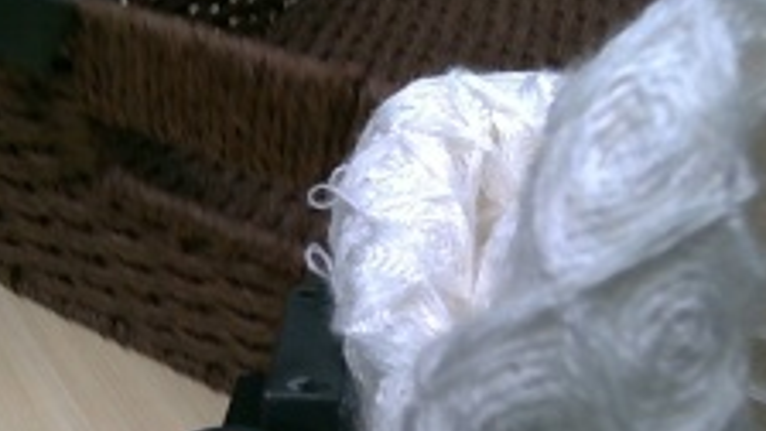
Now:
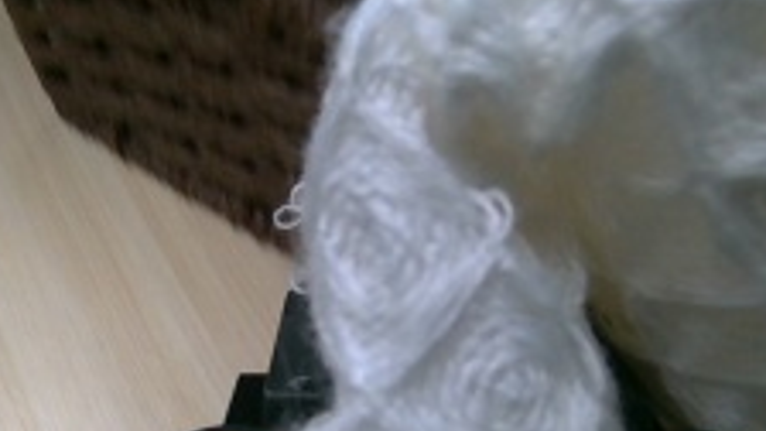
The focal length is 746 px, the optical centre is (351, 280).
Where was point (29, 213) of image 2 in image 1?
out of view
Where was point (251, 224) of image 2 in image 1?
[115, 333]
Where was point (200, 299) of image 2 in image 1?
[78, 392]
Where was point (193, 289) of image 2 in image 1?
[73, 385]
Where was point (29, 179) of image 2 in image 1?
out of view
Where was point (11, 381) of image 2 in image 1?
out of view
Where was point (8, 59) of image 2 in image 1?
out of view
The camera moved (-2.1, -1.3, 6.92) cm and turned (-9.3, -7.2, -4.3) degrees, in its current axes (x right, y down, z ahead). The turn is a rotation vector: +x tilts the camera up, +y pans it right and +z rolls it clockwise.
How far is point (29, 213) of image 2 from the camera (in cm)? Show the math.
Match in image 1: out of view, so can't triangulate
Depth by eye: about 19.0 cm
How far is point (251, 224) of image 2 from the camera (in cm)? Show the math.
Match in image 1: (115, 333)
Lens distortion: small
Corrected for the turn = (115, 333) rotated by (9.3, 7.2, 4.3) degrees = (215, 198)
Disparity in x = 215 - 251 = -36 px
Pixels from centre = 215 - 351 = -136 px
Depth = (focal length * move right - pixels from centre * move ahead) / disparity = (746 * (-2.1) - (-136) * 6.92) / (-36) = (-1566.6 - (-941.12)) / (-36) = -625.48 / (-36) = 17.4 cm
